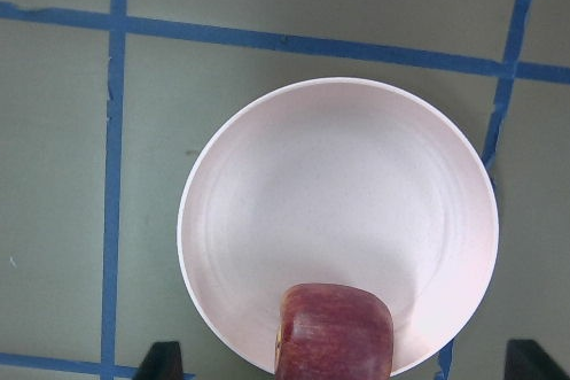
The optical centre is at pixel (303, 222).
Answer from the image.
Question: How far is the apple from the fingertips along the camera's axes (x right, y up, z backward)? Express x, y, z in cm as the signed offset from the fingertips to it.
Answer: (0.6, -2.9, -13.5)

